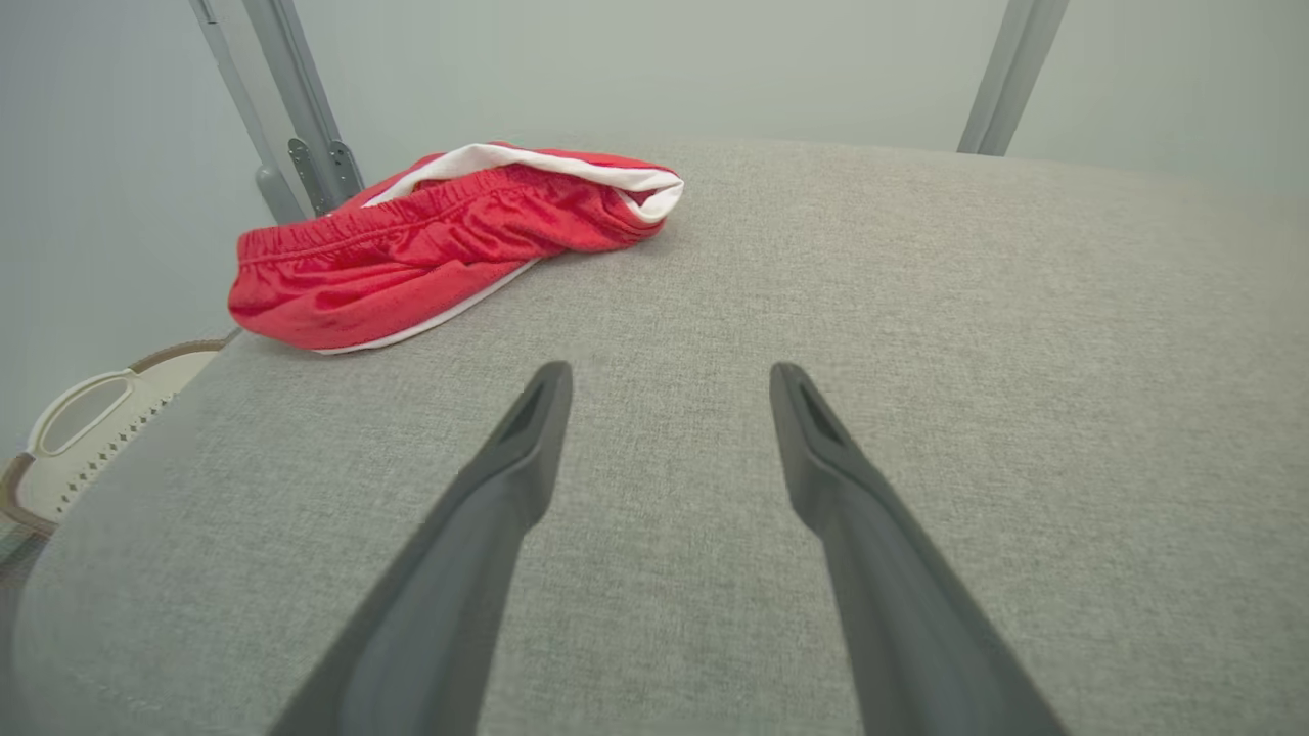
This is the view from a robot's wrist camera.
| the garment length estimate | 0.21 m |
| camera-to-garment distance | 0.24 m |
